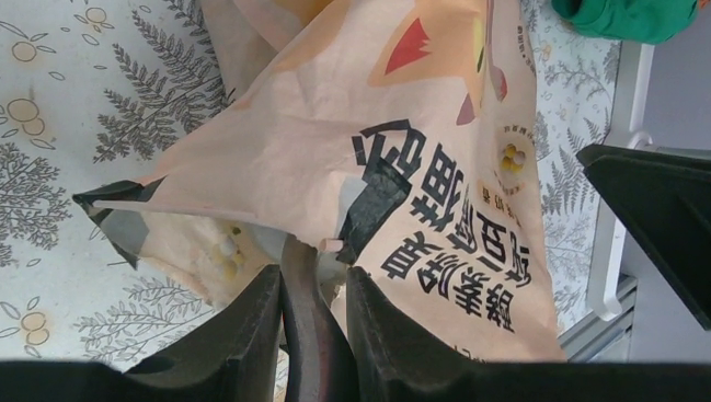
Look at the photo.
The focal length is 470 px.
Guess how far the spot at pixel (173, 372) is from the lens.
65 mm
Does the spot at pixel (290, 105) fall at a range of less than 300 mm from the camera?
yes
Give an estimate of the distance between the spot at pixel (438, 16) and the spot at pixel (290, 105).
69 mm
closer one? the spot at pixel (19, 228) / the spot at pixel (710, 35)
the spot at pixel (19, 228)
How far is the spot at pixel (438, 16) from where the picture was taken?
177 mm
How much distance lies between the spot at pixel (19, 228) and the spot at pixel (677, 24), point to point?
526 mm
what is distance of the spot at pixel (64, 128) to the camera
200 mm
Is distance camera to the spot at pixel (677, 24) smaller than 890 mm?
yes
